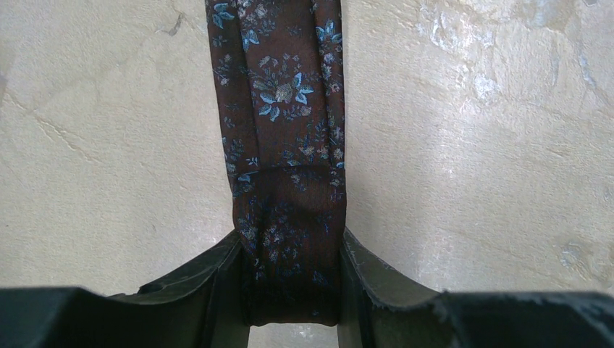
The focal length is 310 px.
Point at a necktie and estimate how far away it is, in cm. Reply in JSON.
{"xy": [274, 36], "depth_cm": 14.3}
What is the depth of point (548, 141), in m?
0.145
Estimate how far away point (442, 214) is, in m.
0.151
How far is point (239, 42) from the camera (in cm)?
14.6
